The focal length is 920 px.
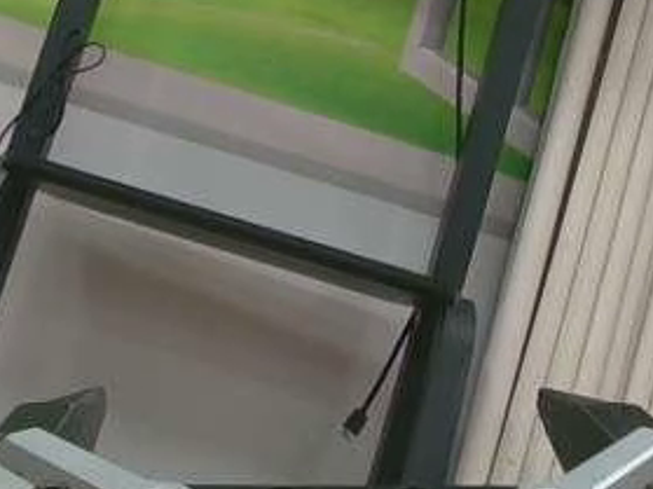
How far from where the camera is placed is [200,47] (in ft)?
3.908

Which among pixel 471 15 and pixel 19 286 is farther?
pixel 471 15

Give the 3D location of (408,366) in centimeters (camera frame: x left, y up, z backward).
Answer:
(-9.4, -14.0, -107.9)

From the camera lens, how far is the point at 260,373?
118.7 centimetres

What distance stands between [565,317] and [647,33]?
366mm

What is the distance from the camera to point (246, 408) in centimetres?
118.3

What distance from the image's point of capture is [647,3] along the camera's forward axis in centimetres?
113.8

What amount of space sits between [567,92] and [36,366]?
2.448 ft

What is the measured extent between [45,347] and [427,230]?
1.692ft

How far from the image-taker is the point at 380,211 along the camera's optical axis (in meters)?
1.218

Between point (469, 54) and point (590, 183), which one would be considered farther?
point (469, 54)

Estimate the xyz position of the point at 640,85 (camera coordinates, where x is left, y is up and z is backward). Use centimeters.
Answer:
(-38.2, 19.5, -112.9)

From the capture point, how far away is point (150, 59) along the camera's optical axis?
118.2 cm

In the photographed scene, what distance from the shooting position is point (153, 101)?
3.874 feet

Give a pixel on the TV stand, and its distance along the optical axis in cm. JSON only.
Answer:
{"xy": [246, 237], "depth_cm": 89.4}

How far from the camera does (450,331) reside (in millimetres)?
966

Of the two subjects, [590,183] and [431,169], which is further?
[431,169]

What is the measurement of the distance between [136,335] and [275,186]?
262 millimetres
